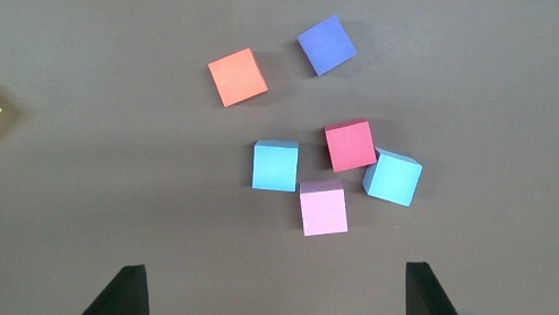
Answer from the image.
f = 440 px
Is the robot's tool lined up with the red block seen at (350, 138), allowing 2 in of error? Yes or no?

No

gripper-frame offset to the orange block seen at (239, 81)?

Left by 7.4 cm, up by 5.1 cm, forward by 42.8 cm

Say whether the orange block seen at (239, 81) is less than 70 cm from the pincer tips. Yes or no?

Yes

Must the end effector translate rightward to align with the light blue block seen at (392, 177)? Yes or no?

Yes

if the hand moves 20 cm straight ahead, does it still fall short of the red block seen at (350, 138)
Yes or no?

Yes

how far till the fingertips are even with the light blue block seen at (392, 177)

42.3 cm

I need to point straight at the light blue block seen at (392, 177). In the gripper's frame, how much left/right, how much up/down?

Right by 13.1 cm, down by 7.9 cm

